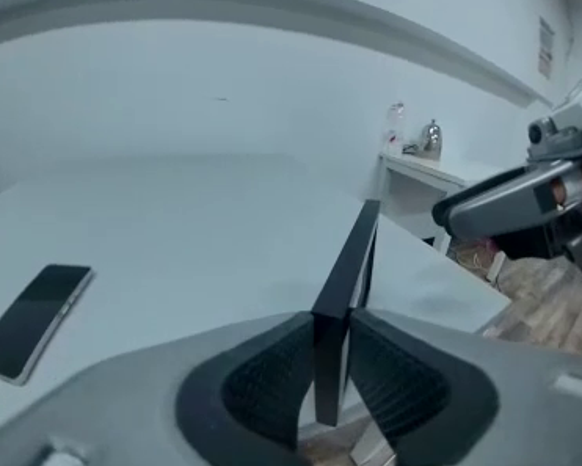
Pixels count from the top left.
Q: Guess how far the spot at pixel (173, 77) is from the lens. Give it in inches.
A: Roughly 33.4 in.
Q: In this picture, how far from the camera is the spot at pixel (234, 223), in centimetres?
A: Close to 39.4 cm.
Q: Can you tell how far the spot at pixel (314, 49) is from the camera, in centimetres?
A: Around 90.9 cm.
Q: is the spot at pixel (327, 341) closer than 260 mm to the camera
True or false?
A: True
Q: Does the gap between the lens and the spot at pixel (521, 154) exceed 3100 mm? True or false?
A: False
